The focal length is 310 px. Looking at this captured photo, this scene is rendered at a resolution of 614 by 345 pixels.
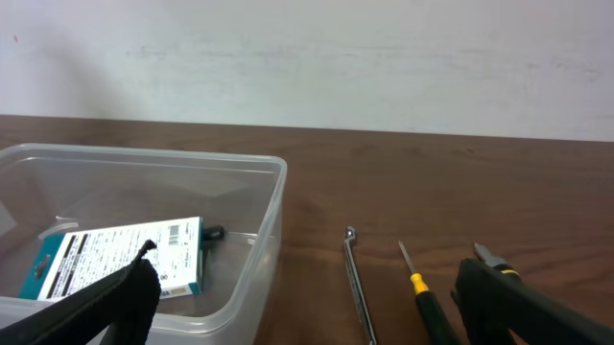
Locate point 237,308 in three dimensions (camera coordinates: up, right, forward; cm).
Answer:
(-8.2, -4.0, 18.5)

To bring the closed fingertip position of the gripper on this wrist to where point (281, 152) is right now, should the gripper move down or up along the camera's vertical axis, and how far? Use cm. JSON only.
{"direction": "up", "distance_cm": 6.7}

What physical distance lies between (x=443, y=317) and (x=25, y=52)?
0.853 metres

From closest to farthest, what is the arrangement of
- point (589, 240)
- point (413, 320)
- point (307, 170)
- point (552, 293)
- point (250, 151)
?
point (413, 320)
point (552, 293)
point (589, 240)
point (307, 170)
point (250, 151)

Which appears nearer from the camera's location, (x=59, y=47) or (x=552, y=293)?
(x=552, y=293)

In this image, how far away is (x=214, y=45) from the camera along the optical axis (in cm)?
56.5

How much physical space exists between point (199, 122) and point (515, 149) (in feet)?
1.984

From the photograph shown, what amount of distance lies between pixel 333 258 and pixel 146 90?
1.742 ft

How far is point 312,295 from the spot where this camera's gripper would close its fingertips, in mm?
212

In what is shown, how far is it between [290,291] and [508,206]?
309 millimetres

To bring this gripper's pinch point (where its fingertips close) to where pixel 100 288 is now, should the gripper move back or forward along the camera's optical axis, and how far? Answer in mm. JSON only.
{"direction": "back", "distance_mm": 22}

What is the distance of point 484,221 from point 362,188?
0.158 metres

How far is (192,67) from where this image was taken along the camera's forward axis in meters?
0.593

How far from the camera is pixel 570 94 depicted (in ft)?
1.727

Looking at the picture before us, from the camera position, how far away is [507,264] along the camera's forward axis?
289mm

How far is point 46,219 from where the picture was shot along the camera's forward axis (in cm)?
37.3

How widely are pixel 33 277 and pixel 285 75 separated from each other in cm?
45.5

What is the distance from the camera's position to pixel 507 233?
35.9 centimetres

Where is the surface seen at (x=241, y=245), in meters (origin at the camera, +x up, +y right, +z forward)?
(-0.083, -0.070, 0.346)

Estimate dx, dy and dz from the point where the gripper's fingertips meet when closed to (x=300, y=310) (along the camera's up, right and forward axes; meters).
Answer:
(-0.090, -0.003, 0.182)

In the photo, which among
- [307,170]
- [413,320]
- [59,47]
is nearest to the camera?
[413,320]

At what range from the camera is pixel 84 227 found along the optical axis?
37.4 centimetres

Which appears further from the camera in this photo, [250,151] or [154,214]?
[250,151]

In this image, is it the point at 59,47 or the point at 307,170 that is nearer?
the point at 307,170

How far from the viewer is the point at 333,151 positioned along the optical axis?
1.769 ft

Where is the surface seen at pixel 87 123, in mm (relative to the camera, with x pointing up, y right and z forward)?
(104, -467, 666)

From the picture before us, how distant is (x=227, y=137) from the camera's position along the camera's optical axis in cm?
59.3
